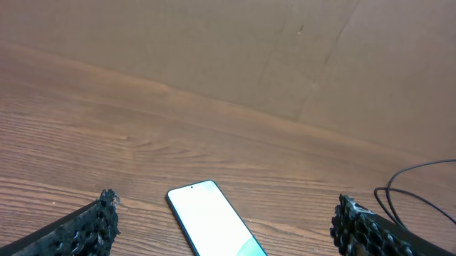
How far would my fingertips travel in a straight line to get to the phone at pixel (219, 235)? No need to be exact.
8 in.

